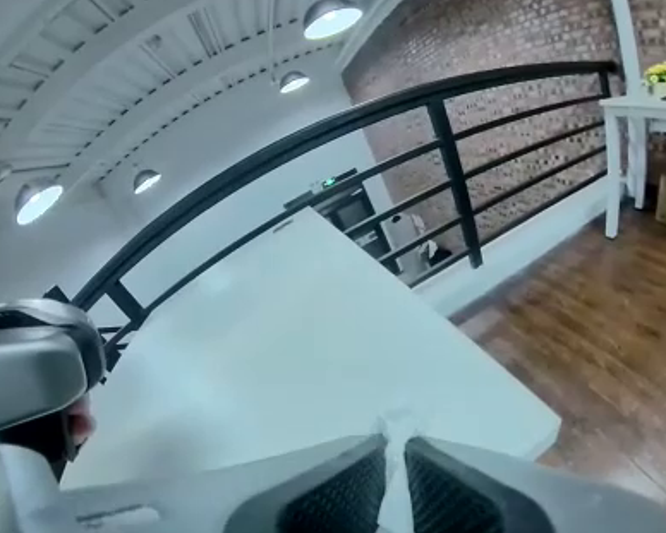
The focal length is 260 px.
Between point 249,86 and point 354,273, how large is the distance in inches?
258.75

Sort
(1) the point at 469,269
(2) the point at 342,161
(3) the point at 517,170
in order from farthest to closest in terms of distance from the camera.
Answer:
(2) the point at 342,161 > (3) the point at 517,170 > (1) the point at 469,269

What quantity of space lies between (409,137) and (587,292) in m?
4.414

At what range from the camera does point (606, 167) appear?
1.347 meters

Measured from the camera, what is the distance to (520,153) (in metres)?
1.060

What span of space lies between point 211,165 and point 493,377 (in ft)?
21.494

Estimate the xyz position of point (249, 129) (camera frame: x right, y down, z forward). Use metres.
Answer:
(-1.886, -2.999, 5.569)

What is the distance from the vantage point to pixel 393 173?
5994mm

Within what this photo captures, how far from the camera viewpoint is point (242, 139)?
5.607 metres

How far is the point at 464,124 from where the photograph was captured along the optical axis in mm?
2949

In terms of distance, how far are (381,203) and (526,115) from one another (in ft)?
21.016

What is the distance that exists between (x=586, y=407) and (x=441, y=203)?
446.3 cm

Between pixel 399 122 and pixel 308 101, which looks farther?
pixel 308 101

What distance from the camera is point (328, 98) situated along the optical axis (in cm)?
570.9

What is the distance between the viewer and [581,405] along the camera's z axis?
52.4 cm

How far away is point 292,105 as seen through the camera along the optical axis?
18.359 feet

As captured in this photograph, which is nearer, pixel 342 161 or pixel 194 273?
pixel 194 273

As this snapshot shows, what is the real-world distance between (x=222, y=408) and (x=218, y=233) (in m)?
6.437

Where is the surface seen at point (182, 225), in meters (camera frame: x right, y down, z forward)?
(-0.527, -0.152, 0.896)

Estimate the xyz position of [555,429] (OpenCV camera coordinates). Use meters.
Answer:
(0.094, 0.070, 0.072)

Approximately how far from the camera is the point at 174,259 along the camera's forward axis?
5.890 meters

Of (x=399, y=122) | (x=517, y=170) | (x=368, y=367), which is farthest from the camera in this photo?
(x=399, y=122)

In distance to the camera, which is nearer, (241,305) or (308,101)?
(241,305)
